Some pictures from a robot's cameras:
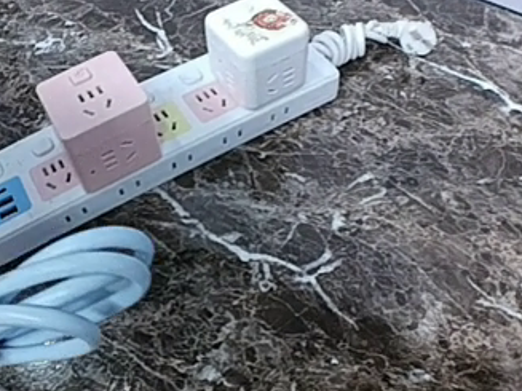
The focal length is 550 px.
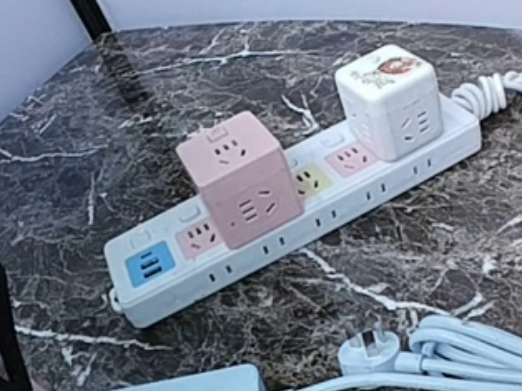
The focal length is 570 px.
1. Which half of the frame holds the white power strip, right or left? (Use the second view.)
left
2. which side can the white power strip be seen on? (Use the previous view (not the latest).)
left
